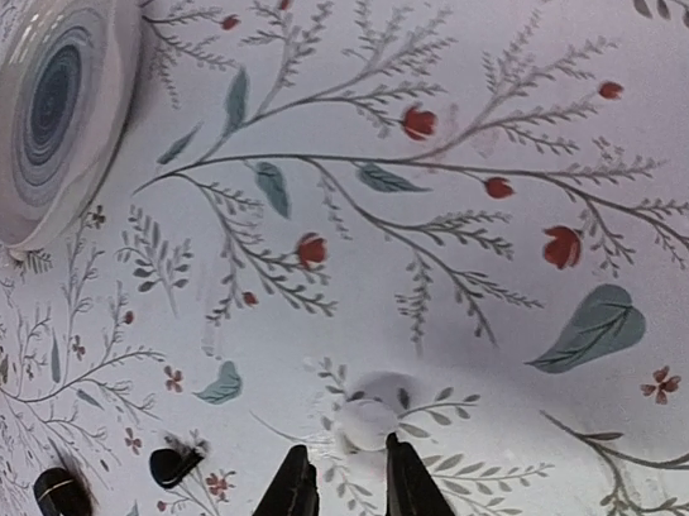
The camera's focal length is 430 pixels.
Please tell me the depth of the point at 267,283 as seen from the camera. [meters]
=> 0.148 m
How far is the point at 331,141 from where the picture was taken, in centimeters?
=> 13.7 cm
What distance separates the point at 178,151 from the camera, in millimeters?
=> 168 mm
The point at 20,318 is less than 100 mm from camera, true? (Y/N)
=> N
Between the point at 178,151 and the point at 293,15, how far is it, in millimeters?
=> 73 mm
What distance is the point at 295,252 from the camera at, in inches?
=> 5.6 in
